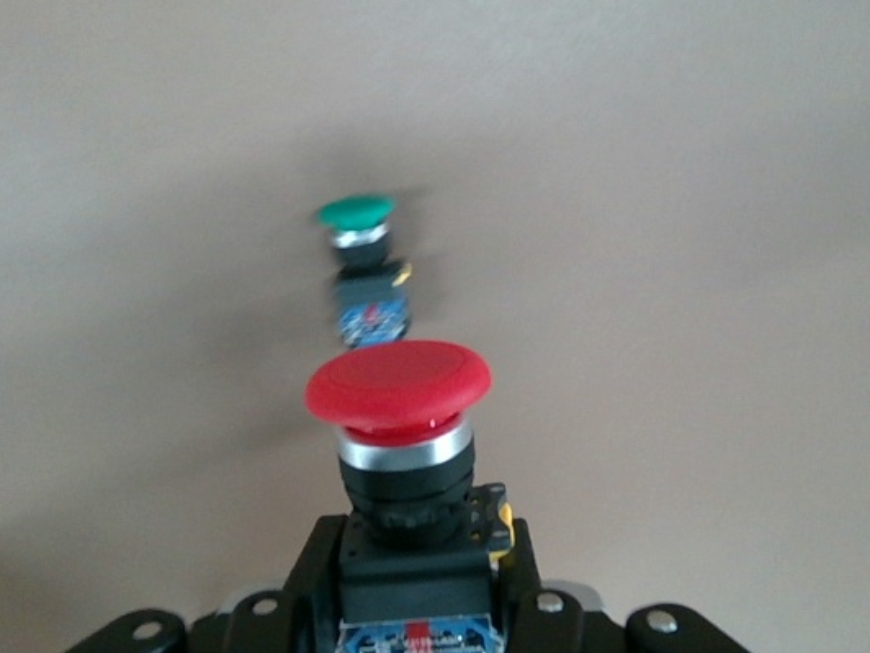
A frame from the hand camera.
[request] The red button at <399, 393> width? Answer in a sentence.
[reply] I'd say 0.04 m.
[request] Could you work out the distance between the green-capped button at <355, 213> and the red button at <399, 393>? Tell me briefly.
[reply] Around 0.21 m, point to point.
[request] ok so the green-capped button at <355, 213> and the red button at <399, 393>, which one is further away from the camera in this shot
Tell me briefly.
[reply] The green-capped button, I'd say.
